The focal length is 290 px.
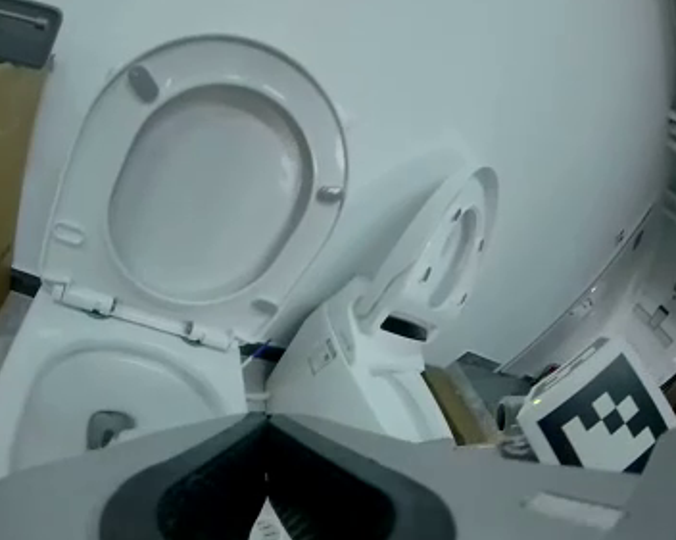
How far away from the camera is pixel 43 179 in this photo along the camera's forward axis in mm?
408

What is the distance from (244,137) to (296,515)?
0.351 meters

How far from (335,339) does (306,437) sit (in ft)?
2.318

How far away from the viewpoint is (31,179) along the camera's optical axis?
39.3 centimetres

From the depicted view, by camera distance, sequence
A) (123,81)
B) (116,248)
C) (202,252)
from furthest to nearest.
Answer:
1. (202,252)
2. (116,248)
3. (123,81)

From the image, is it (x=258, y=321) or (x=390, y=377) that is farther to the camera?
(x=390, y=377)

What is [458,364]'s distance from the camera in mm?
1814

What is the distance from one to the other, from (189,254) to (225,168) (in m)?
0.129

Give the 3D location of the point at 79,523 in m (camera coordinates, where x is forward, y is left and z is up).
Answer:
(0.031, 0.047, -0.052)

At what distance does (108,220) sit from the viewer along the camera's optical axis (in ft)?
0.875

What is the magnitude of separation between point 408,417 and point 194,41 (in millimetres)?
1037

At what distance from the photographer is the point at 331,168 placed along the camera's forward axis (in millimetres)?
377

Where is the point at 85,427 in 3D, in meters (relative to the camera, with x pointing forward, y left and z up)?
(0.330, 0.409, -0.274)

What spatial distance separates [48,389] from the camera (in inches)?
10.16

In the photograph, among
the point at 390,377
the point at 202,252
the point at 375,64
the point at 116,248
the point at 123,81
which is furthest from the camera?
the point at 390,377

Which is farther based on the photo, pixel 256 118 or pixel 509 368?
pixel 509 368

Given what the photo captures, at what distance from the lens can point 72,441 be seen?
0.291 meters

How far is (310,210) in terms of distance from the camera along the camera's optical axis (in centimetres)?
39.2

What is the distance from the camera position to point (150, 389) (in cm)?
40.9

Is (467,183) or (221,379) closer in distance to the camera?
(221,379)

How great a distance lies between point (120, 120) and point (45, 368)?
32.4cm

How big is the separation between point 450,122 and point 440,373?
54.49 inches

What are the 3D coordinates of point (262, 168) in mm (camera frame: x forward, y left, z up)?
(344, 91, 129)
